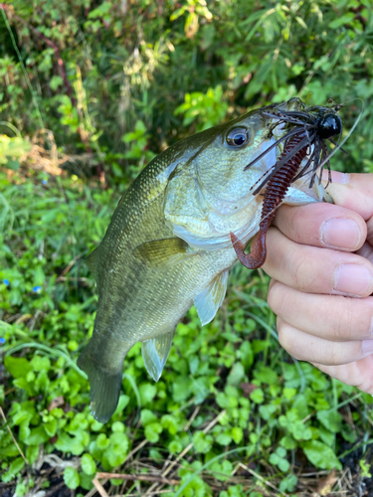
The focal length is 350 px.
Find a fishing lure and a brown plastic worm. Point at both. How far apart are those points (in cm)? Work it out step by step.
Fishing lure: at (289, 167), depth ≈ 12.5 cm
Brown plastic worm: at (271, 204), depth ≈ 12.9 cm
Difference across the image ≈ 1.4 cm
Depth difference = 12.9 - 12.5 = 0.4 cm
Total distance = sqrt(difference across the image^2 + depth difference^2) = sqrt(1.4^2 + 0.4^2) = 1.5 cm
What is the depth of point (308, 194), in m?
0.148
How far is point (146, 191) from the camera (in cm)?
17.2
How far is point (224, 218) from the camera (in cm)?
15.5
